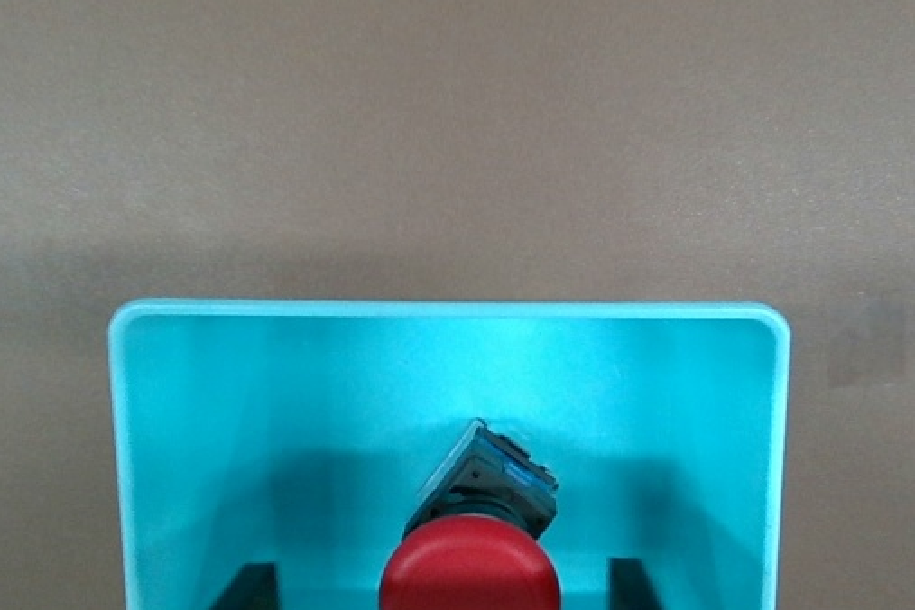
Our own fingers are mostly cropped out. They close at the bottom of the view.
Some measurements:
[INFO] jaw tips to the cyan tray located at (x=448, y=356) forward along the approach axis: 0.069 m
